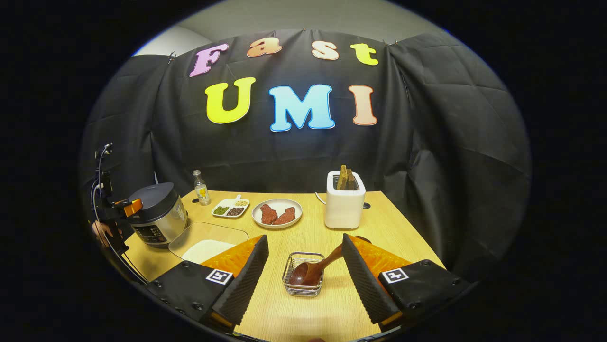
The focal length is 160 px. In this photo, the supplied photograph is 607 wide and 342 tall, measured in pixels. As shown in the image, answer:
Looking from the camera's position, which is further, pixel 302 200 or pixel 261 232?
pixel 302 200

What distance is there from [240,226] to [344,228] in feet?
1.247

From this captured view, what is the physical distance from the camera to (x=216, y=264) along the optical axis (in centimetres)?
7.3

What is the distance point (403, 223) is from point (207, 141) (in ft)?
3.647

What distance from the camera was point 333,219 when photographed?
0.473 metres

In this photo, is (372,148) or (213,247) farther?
(372,148)

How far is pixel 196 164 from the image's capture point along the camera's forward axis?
0.821 m

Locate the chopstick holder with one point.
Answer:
(303, 285)

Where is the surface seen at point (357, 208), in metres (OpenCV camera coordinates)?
(0.162, 0.122, 0.440)

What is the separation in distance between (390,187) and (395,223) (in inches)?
17.01

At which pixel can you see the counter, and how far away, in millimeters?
[379, 223], 470 millimeters

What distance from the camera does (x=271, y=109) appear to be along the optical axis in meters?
0.791

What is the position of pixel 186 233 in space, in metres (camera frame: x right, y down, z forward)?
(-0.462, 0.265, 0.413)

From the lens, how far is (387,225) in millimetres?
451

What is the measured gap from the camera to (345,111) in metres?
0.794

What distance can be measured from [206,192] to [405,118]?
1217 mm

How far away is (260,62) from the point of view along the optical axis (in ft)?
2.247

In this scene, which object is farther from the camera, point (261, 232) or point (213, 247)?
point (261, 232)

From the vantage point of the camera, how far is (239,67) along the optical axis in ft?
2.192
